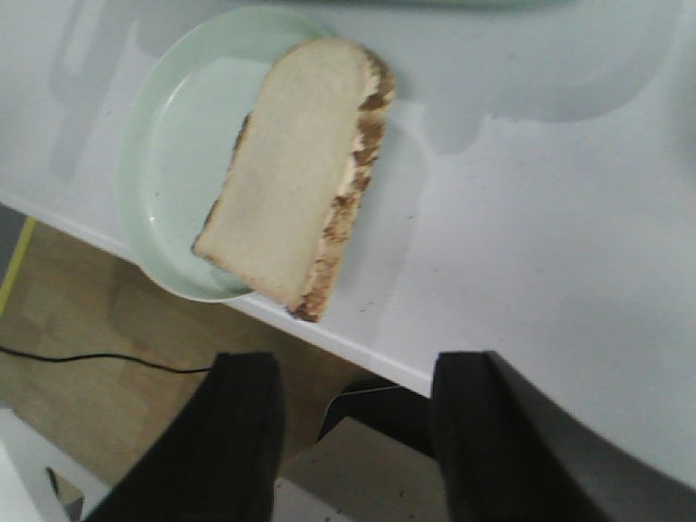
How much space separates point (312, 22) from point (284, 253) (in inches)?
5.45

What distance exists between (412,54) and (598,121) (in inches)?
4.14

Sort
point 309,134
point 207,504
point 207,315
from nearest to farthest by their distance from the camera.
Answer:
point 207,504 → point 309,134 → point 207,315

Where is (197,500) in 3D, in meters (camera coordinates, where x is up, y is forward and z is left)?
(-0.034, 0.073, 0.020)

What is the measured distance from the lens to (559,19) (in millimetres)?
263

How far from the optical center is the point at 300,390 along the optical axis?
47.17 inches

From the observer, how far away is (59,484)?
472 mm

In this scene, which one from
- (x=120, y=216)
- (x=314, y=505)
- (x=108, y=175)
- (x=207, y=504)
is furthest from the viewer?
(x=314, y=505)

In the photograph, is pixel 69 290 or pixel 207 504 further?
pixel 69 290

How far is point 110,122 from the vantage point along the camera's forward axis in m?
0.408

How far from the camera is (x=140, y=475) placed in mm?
78

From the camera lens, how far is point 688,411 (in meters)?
0.211

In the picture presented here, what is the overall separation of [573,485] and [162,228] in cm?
32.1

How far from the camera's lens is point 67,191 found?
418mm

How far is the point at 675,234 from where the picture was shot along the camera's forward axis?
22.4cm

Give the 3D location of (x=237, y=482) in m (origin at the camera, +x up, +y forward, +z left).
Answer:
(-0.033, 0.076, 0.015)

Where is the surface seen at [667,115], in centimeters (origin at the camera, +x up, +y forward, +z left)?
(5.7, 23.4, -13.9)

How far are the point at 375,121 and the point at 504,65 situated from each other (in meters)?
0.076

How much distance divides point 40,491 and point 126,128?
30.7cm

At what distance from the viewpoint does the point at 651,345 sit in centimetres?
22.1

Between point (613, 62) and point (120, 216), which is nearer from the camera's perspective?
point (613, 62)

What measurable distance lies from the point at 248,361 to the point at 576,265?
0.182 m

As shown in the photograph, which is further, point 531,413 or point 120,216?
point 120,216
